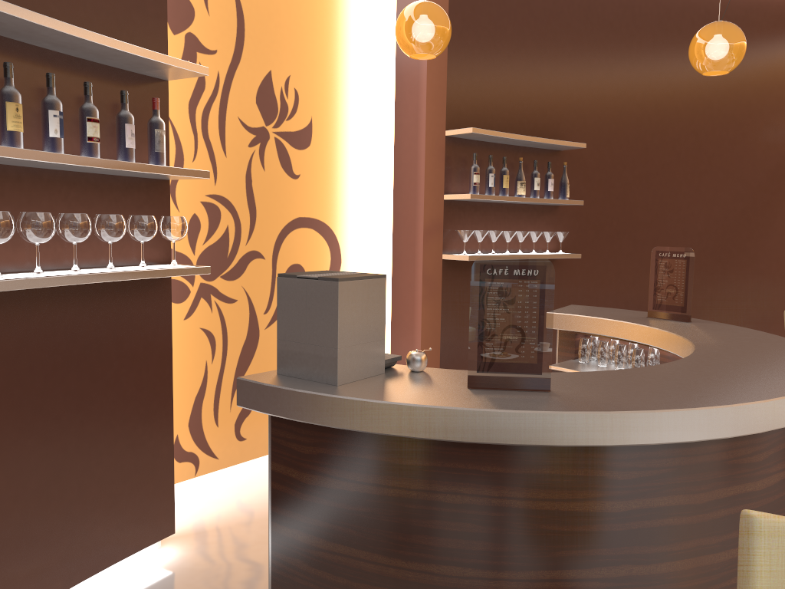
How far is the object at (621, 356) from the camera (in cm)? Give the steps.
Edges: (620, 343), (619, 369)
Physical span: about 14.4 cm
Span in the image = sqrt((620 - 619)^2 + (369 - 343)^2) = 26 px
Focal length: about 680 px
Distance from the camera = focal length * physical span / span in the image = 680 * 14.4 / 26 = 376.6 cm
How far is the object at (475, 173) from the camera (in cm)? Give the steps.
Edges: (475, 153), (474, 194)
Physical span: about 29.4 cm
Span in the image = sqrt((475 - 474)^2 + (194 - 153)^2) = 41 px
Distance from the camera = focal length * physical span / span in the image = 680 * 29.4 / 41 = 487.6 cm
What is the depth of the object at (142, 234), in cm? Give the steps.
Edges: (142, 214), (142, 267)
Physical span: about 22.4 cm
Span in the image = 267 - 214 = 53 px
Distance from the camera = focal length * physical span / span in the image = 680 * 22.4 / 53 = 287.4 cm
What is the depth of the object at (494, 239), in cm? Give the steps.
Edges: (495, 230), (495, 254)
Physical span: about 17.7 cm
Span in the image = 254 - 230 = 24 px
Distance from the camera = focal length * physical span / span in the image = 680 * 17.7 / 24 = 501.5 cm
